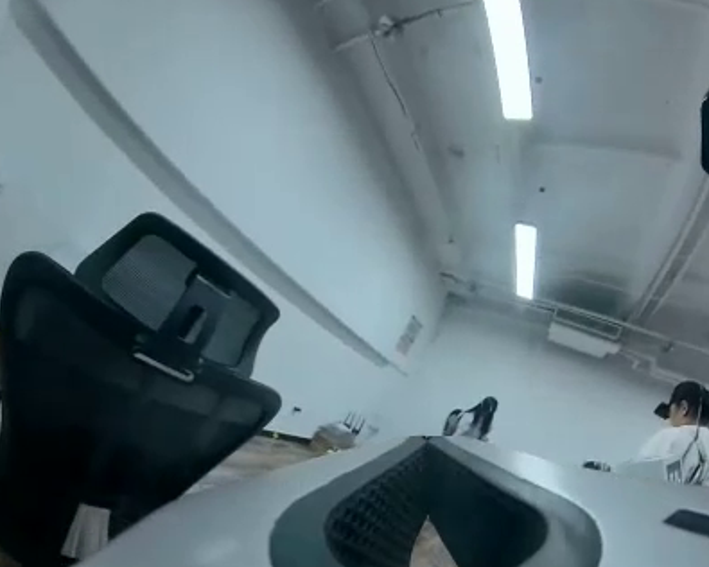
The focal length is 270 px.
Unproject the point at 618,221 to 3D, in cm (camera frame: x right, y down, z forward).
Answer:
(240.5, -65.5, 176.9)

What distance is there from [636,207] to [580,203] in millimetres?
525

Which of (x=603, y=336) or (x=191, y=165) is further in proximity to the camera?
(x=603, y=336)

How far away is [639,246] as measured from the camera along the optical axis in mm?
1732

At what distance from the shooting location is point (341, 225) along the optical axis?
8.334ft

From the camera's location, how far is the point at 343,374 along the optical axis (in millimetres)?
3142

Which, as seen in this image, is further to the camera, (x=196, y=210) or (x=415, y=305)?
(x=415, y=305)

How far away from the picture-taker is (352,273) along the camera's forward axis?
277.6cm

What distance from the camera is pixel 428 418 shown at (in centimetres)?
342.9

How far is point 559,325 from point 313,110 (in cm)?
345.5

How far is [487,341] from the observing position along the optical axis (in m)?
3.61

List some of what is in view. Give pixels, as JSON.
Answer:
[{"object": "chair", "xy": [110, 370]}]

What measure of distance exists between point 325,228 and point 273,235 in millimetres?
490

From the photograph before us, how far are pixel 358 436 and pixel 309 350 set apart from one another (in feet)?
5.21

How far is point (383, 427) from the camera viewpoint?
369.0 cm

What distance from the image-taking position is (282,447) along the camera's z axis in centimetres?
255.8

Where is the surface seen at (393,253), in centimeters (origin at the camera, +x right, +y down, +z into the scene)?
(44.8, -34.7, 311.2)

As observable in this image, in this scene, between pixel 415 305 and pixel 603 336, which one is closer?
pixel 603 336
